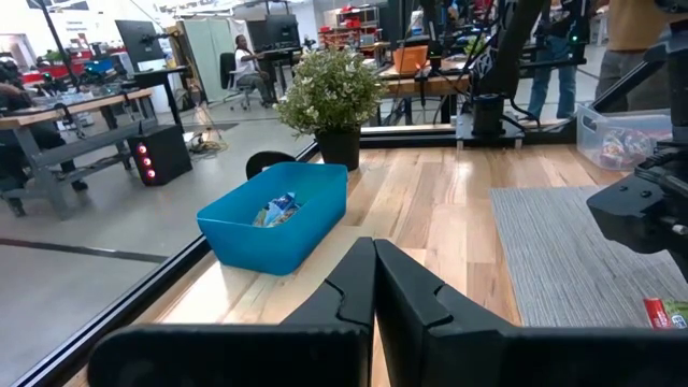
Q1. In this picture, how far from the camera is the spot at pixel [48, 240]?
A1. 2535 mm.

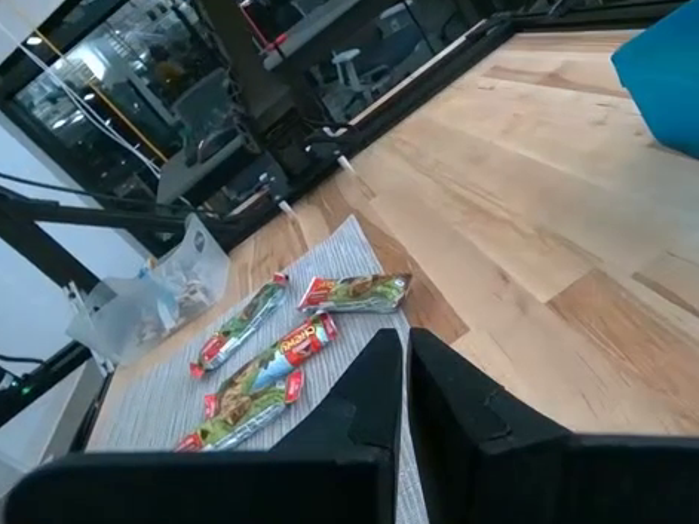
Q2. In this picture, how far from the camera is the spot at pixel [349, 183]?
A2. 621 mm.

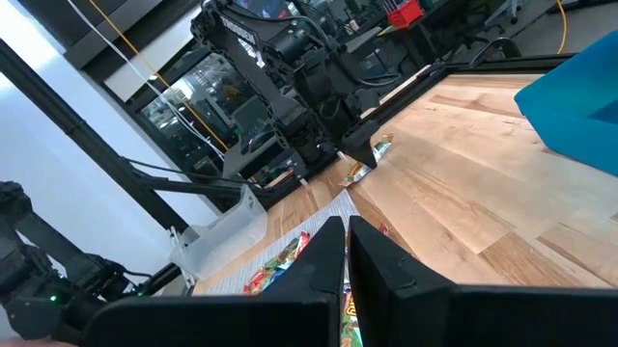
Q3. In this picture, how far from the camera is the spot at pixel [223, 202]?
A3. 751 mm.

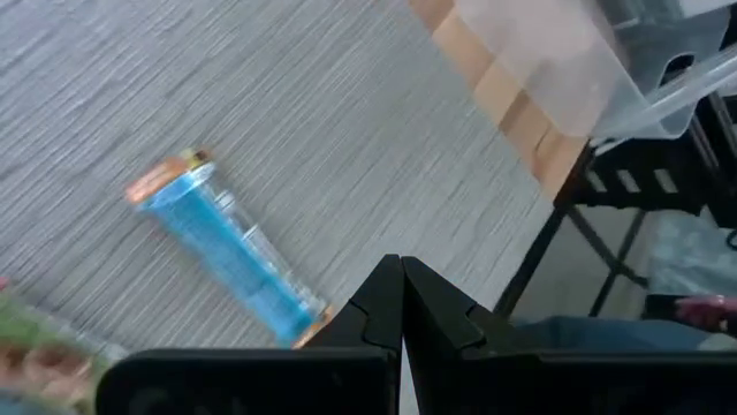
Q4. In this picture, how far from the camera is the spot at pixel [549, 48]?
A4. 277 mm.

